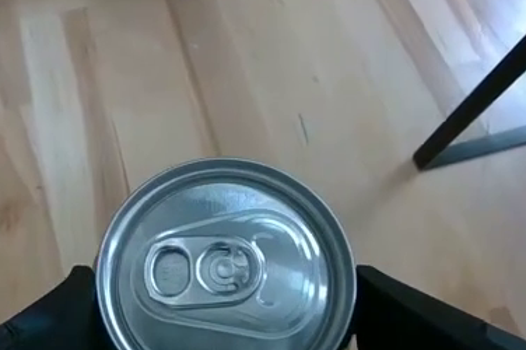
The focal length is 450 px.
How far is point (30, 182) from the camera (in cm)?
25.3
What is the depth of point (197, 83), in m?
0.283
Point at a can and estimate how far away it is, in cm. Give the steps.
Position in the image: (225, 268)
Endpoints: (98, 298), (354, 298)
Apparent size = 354 − 98 = 256 px
True size ≈ 5.2 cm
Depth = focal length × true size ÷ apparent size = 450 × 5.2 ÷ 256 = 9.1 cm
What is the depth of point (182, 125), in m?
0.271
